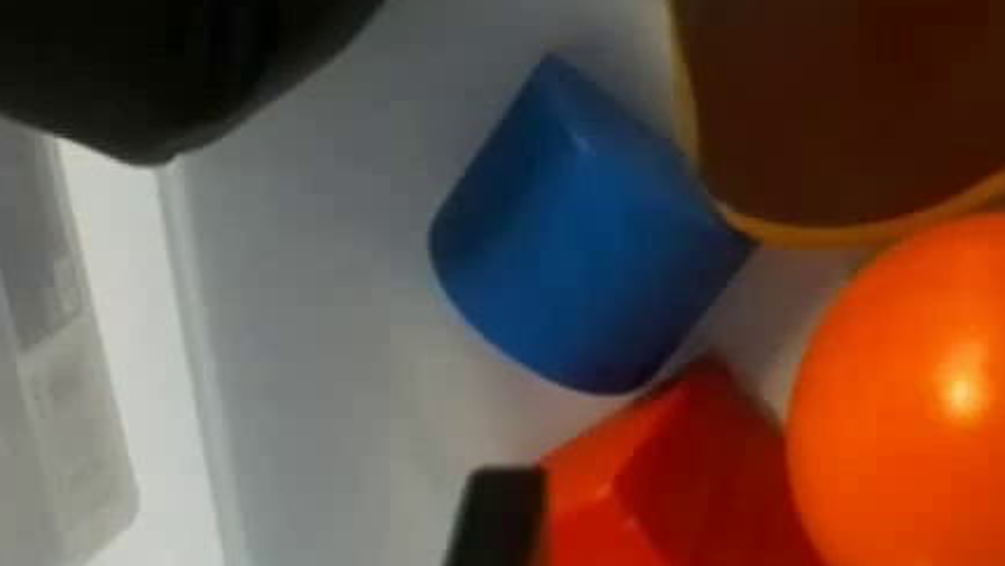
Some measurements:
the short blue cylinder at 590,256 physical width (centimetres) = 3
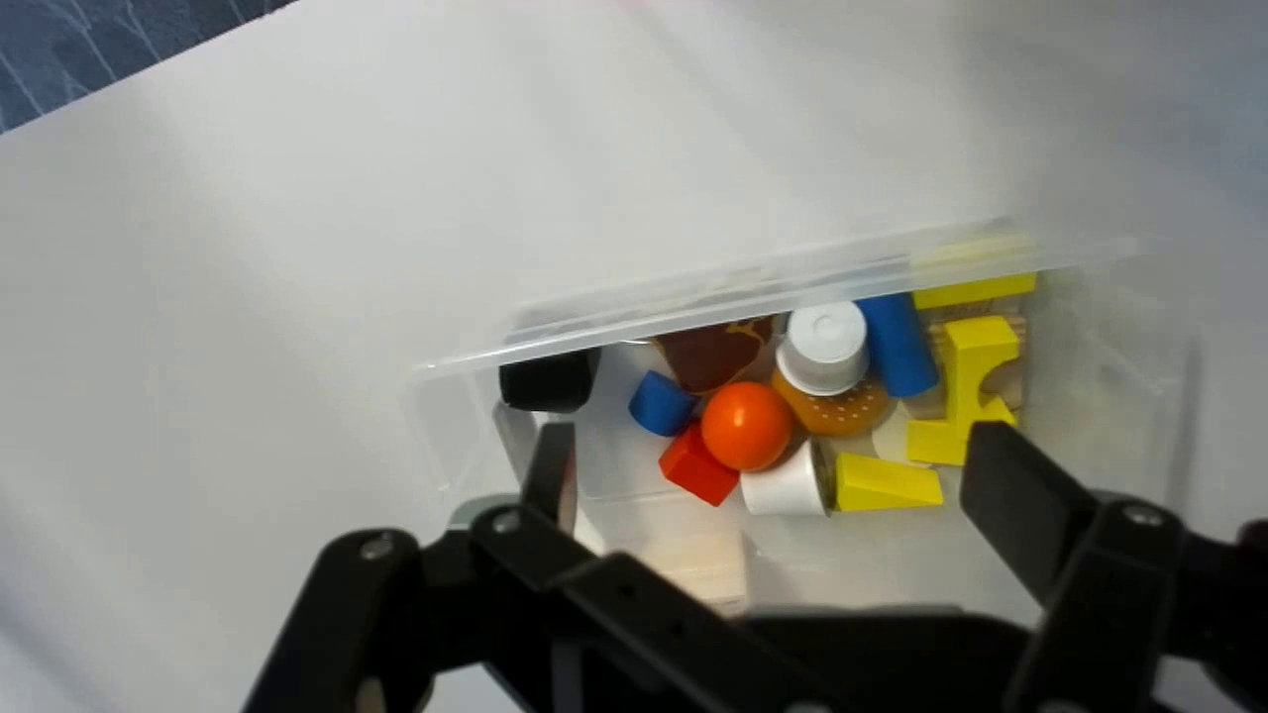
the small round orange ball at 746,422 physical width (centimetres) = 5
